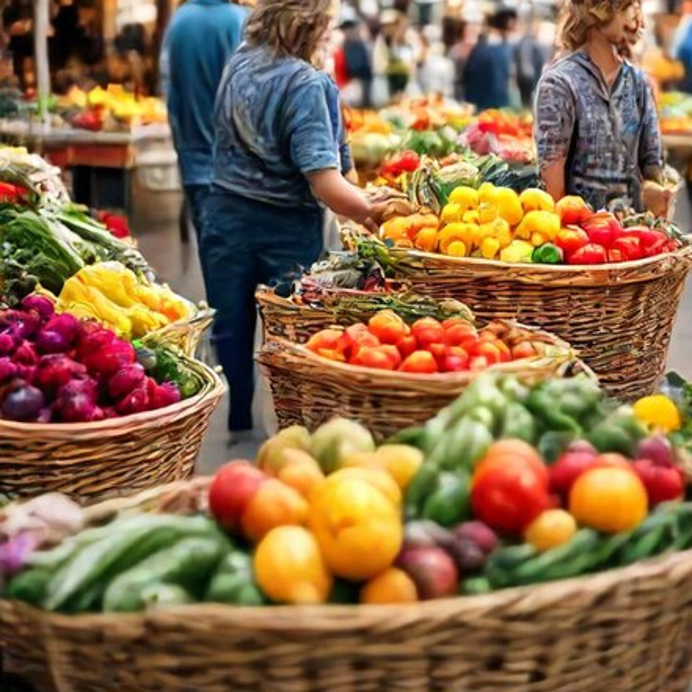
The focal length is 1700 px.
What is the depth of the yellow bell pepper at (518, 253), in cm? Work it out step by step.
Endpoints: (500, 251), (533, 251)
Real size ~ 10.3 cm
Size in the image = 533 - 500 = 33 px
Depth = focal length * real size / size in the image = 1700 * 10.3 / 33 = 530.6 cm
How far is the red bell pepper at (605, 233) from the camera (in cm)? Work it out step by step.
Endpoints: (588, 219), (616, 240)
Real size ~ 11.1 cm
Size in the image = sqrt((616 - 588)**2 + (240 - 219)**2) = 35 px
Depth = focal length * real size / size in the image = 1700 * 11.1 / 35 = 539.1 cm
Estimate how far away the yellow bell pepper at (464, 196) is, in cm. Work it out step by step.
Endpoints: (447, 198), (478, 198)
Real size ~ 10.4 cm
Size in the image = 478 - 447 = 31 px
Depth = focal length * real size / size in the image = 1700 * 10.4 / 31 = 570.3 cm
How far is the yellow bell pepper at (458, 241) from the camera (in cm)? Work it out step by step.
Endpoints: (438, 241), (478, 241)
Real size ~ 12.8 cm
Size in the image = 478 - 438 = 40 px
Depth = focal length * real size / size in the image = 1700 * 12.8 / 40 = 544.0 cm
